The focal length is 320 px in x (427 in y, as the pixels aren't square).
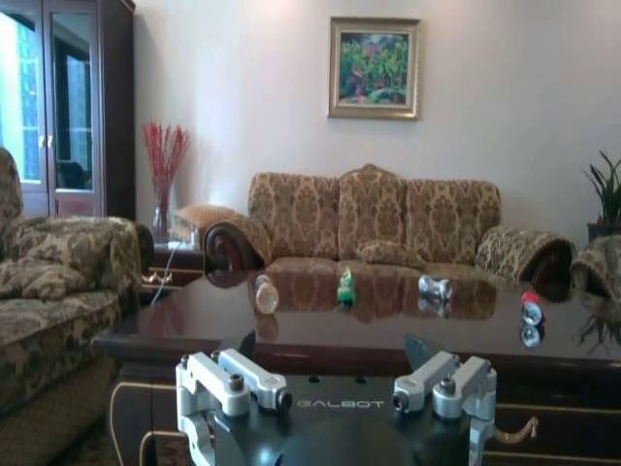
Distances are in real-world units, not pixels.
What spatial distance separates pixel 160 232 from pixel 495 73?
3.15m

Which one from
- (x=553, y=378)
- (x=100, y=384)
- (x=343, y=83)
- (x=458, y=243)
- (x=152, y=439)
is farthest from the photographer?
(x=343, y=83)

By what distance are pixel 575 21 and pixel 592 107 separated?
0.58 metres

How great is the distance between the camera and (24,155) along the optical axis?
2624 mm

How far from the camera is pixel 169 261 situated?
6.985ft

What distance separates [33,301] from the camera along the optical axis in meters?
1.16

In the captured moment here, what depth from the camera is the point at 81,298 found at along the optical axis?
49.31 inches

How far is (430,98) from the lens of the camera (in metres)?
2.84

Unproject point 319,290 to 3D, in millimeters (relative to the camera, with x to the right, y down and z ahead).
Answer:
(18, 167, 1246)

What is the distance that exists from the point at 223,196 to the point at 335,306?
216.9 centimetres

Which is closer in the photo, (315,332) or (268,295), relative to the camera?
(315,332)

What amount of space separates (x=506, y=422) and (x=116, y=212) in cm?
297.3

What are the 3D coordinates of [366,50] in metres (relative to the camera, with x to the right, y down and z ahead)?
(0.462, -1.240, 2.836)

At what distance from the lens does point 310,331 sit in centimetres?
83.9

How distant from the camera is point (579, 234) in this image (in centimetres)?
280.6

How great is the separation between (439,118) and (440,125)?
47 millimetres

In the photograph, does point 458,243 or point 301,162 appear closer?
point 458,243

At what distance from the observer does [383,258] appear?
212.3 cm

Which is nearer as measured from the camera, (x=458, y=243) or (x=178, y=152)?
(x=458, y=243)

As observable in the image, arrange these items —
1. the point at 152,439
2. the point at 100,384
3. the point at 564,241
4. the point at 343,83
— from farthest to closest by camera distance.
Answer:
the point at 343,83, the point at 564,241, the point at 100,384, the point at 152,439

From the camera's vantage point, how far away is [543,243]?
1.89 m

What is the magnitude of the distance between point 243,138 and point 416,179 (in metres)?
1.58

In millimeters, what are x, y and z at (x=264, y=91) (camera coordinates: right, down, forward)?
(-467, -983, 2894)
